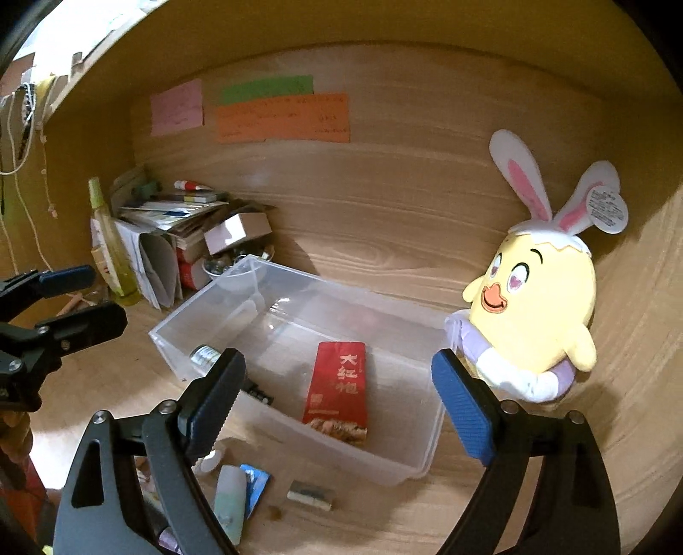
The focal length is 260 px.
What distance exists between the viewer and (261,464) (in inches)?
7.32

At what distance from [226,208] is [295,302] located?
0.160 m

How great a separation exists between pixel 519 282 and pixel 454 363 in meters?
0.155

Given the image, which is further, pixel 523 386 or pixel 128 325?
pixel 128 325

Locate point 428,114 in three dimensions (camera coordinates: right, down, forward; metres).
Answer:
(0.105, -0.192, 0.241)

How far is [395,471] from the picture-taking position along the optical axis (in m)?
0.129

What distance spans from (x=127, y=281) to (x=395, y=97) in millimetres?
471

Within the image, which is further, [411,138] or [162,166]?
[162,166]

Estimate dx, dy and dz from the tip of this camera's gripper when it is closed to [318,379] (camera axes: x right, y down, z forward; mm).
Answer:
(-20, 61, 126)

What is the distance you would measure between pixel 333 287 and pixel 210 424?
0.722 feet

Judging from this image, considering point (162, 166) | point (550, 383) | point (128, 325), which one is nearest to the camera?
point (550, 383)

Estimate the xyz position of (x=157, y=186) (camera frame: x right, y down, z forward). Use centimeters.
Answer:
(-36.2, -19.7, 41.8)

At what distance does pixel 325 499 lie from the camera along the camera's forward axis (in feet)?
0.491

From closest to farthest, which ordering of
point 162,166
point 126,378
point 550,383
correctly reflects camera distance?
1. point 550,383
2. point 126,378
3. point 162,166

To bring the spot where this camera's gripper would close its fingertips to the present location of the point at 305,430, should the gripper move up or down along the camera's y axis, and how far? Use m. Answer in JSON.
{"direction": "down", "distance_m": 0.058}

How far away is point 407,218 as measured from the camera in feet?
1.058

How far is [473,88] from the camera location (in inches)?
8.01

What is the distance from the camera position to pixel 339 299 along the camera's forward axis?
0.290 metres

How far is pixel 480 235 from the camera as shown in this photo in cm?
29.8

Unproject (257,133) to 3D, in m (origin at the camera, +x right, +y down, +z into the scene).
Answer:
(-0.111, -0.210, 0.316)

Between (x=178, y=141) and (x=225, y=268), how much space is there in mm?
265

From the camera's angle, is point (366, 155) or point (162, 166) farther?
point (162, 166)

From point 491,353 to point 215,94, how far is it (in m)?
0.481

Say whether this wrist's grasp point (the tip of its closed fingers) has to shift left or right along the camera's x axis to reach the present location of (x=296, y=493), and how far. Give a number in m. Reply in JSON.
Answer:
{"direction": "left", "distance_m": 0.031}

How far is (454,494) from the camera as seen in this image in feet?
0.516

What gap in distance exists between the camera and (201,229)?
1.127ft

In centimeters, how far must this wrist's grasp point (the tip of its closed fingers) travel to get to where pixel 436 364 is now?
4.8
